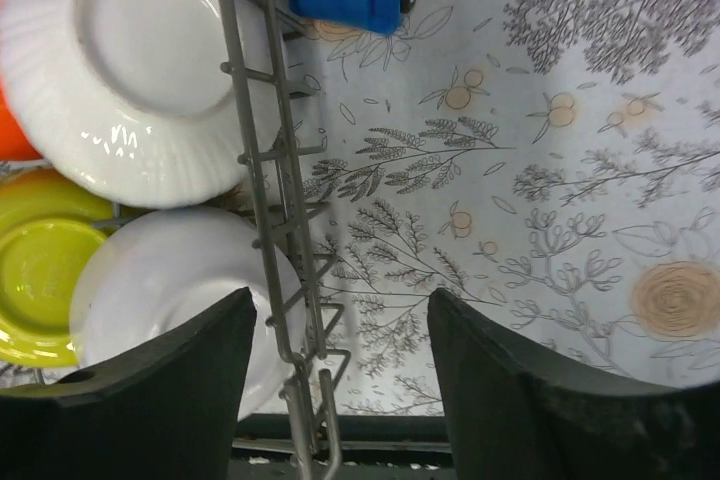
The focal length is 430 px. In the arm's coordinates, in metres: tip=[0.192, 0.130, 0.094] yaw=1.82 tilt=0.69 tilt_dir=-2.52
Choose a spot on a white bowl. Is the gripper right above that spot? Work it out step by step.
White bowl: at (115, 84)
Spot straight below the gripper: (390, 239)
Gap right in the picture ~ -0.072 m
Gap up in the picture ~ 0.071 m
Picture right, in the arm's axes = (cos(yaw), sin(yaw)) = (cos(1.82), sin(1.82)) = (-0.247, 0.969)
Picture up, in the arm's axes = (-sin(yaw), cos(yaw)) = (-0.969, -0.247)
Move = gap right * picture right + gap up * picture up = -0.072 * (-0.247, 0.969) + 0.071 * (-0.969, -0.247) = (-0.051, -0.087) m
Goal = tip + move = (0.192, 0.130) + (-0.051, -0.087) = (0.141, 0.043) m
Length of the move = sqrt((-0.051)**2 + (-0.087)**2) = 0.101 m
Lined up (within 0.02 m)? 0.101 >= 0.02, so no
